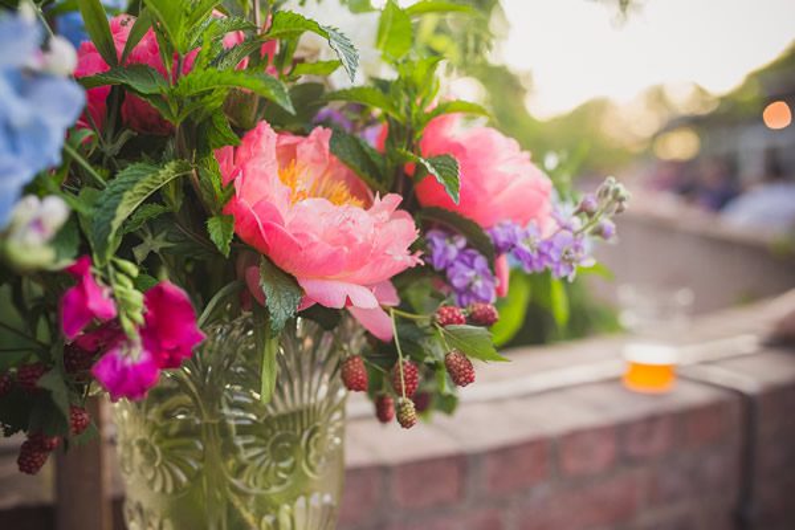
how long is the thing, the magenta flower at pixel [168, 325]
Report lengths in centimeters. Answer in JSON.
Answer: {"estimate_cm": 5}
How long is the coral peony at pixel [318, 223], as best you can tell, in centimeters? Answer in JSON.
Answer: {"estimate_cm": 14}
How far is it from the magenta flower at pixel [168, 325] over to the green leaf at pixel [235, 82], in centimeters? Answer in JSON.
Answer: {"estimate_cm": 15}
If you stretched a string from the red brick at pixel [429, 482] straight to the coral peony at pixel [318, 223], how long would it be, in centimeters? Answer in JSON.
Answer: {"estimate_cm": 71}
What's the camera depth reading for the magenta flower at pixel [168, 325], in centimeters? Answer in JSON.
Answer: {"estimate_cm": 60}
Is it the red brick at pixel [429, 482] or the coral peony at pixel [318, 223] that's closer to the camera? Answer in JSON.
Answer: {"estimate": "coral peony"}
